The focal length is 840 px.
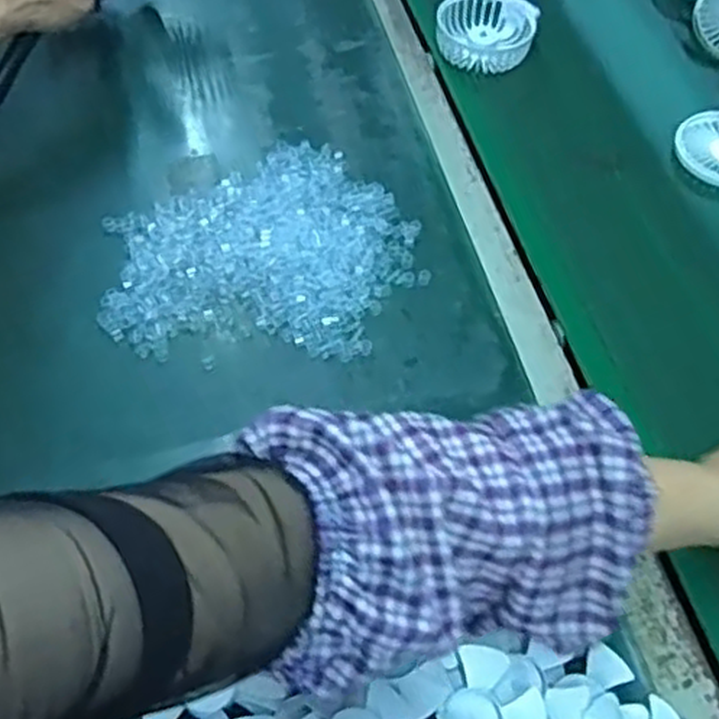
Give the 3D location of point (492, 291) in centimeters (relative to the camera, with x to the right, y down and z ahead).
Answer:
(9.7, -5.0, 62.0)

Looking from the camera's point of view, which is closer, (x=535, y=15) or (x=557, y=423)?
(x=557, y=423)

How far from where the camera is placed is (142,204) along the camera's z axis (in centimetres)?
66.7

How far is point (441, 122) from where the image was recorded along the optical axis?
74.4 centimetres

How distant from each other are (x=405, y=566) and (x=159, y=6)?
68.6cm

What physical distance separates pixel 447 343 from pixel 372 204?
0.458 feet

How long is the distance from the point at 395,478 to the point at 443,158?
431mm

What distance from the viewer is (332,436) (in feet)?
1.076

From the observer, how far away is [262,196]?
0.667m

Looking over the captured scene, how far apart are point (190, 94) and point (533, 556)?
56.5 centimetres

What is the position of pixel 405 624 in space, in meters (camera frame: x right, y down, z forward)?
(0.018, 0.103, 0.328)

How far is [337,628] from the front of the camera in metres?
0.332

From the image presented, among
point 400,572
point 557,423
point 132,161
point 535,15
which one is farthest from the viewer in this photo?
point 535,15

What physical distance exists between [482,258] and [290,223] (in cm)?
14.8

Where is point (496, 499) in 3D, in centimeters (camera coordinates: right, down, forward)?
(5.8, 6.0, 35.8)

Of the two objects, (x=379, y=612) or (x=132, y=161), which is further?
(x=132, y=161)

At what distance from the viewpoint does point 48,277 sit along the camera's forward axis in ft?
2.045

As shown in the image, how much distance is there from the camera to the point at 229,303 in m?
0.609

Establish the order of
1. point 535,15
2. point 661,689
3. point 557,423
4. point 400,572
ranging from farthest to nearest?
point 535,15 > point 661,689 > point 557,423 > point 400,572

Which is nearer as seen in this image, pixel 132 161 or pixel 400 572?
pixel 400 572

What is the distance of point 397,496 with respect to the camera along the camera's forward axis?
33.7 centimetres

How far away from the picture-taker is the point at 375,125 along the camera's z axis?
73.7 centimetres

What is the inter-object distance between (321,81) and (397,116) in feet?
0.287
